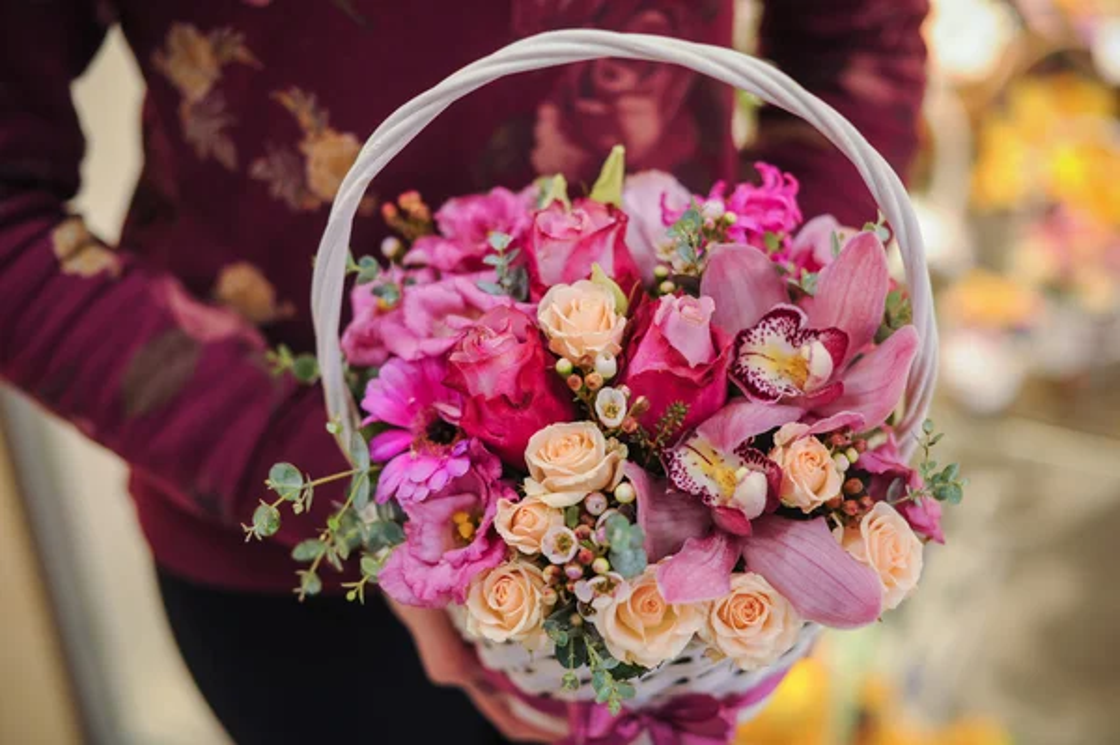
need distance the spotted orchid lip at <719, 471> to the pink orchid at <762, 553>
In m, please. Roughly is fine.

Looks like 0.04 m.

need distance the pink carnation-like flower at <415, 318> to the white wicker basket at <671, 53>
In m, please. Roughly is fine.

Looks like 0.17 m.

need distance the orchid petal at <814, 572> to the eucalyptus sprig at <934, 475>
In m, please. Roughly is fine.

Looks like 0.08 m.

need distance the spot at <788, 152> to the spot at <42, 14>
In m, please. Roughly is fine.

Looks like 0.43 m.

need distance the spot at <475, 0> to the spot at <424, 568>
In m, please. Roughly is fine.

Looks like 0.31 m.

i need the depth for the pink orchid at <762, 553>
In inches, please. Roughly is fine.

Around 26 in.

